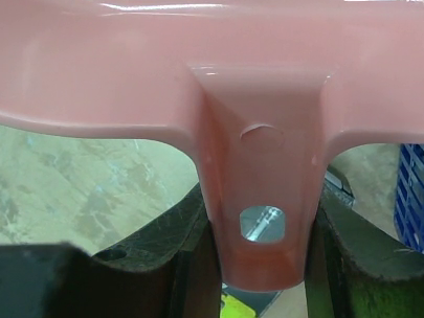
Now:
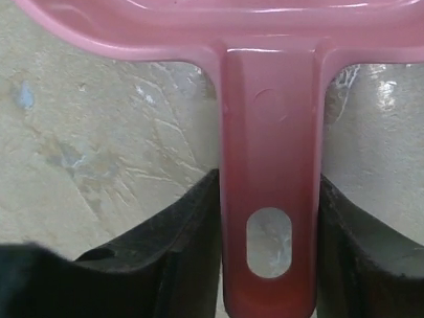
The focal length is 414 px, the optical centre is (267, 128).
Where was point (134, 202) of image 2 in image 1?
[81, 170]
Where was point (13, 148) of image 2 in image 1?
[30, 163]
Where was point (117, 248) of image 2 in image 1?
on the gripper
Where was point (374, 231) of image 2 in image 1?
on the gripper
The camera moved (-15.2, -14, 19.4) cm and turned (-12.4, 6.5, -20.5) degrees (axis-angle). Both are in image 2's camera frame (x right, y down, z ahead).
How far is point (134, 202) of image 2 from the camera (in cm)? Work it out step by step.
Match in image 1: (81, 170)
Lens distortion: small
Without the rotation = (81, 170) rotated by (12.4, -6.5, 20.5) degrees = (31, -1)
Shift in y = -1 − 202 = -203 px
Pixels from centre = -1 − 128 = -129 px
Depth = (focal length × move down − pixels from centre × move ahead) ÷ shift = (414 × (-14) − (-129) × 19.4) ÷ (-203) = (-5796 − (-2502.6)) ÷ (-203) = -3293.4 ÷ (-203) = 16.2 cm
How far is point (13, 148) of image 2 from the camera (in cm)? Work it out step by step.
Match in image 1: (30, 163)
Lens distortion: too large to triangulate
Depth by eye ≈ 15.1 cm
